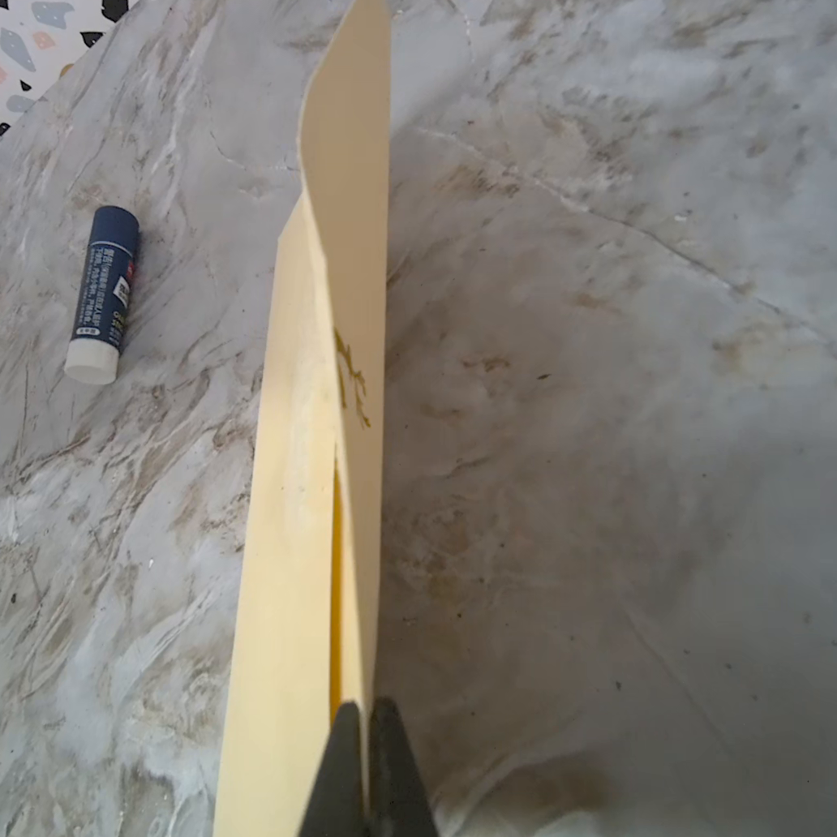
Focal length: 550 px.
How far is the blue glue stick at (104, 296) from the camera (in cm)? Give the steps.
True span ~ 10.1 cm
Edges: (88, 384), (122, 208)
Span in the image = sqrt((122 - 88)**2 + (384 - 208)**2) = 179 px
Distance from the camera = focal length * true span / span in the image = 550 * 10.1 / 179 = 31.0 cm
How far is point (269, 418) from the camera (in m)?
0.21
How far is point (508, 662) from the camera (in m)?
0.14
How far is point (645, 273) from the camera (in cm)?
14.9
